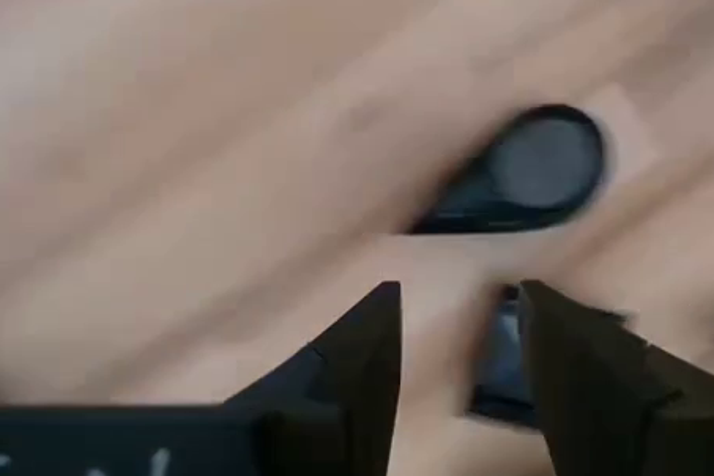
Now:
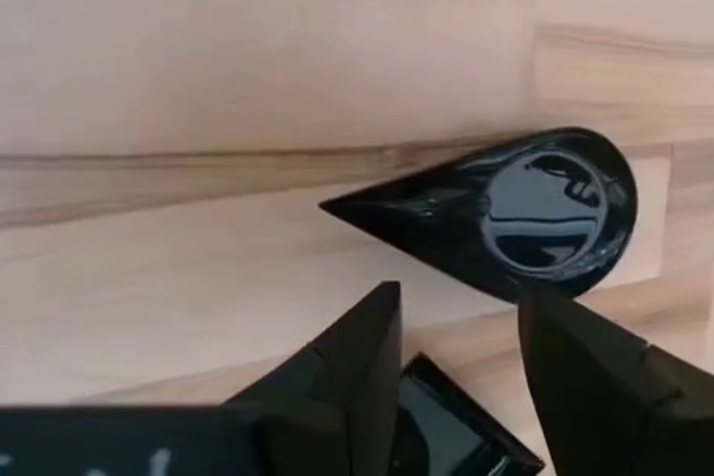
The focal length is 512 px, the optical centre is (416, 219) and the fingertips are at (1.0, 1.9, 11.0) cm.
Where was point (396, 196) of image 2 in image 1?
[448, 201]
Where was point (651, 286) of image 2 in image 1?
[664, 165]
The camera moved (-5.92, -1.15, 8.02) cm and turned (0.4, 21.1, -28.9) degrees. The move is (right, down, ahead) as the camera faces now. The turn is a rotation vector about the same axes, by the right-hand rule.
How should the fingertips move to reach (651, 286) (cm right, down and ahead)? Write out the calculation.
Match in image 1: (664, 165)
Lens distortion: small
With the camera's turn undone = (664, 165) rotated by (-0.4, -21.1, 28.9) degrees = (460, 244)
Parallax in x = 460 - 651 = -191 px
Pixels from centre = 460 - 416 = 44 px
Depth = (focal length * move right - pixels from centre * move ahead) / parallax = (512 * (-5.92) - 44 * 8.02) / (-191) = (-3031.04 - 352.88) / (-191) = -3383.92 / (-191) = 17.7 cm
Right of the camera = (x - centre x) * depth / focal length = (651 - 416) * 17.7 / 512 = 8.1 cm
Down from the camera = (y - centre y) * depth / focal length = (286 - 219) * 17.7 / 512 = 2.3 cm
From the fingertips = (right, down, depth) - fingertips = (8.1, 2.3, 17.7) - (1.0, 1.9, 11.0) = (7.1, 0.4, 6.7) cm
If I closed now, would that point be between the fingertips? no
